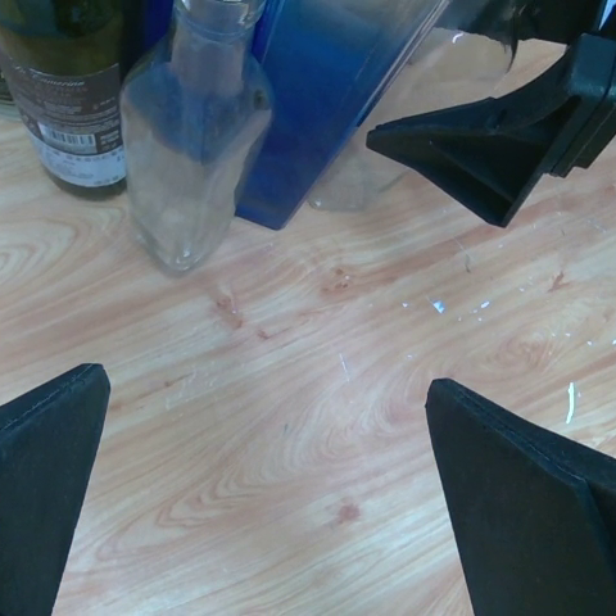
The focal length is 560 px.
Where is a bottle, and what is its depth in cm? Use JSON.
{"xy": [195, 93], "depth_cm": 20.3}
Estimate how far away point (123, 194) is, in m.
0.40
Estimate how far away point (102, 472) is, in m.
0.37
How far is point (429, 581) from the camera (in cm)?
40.0
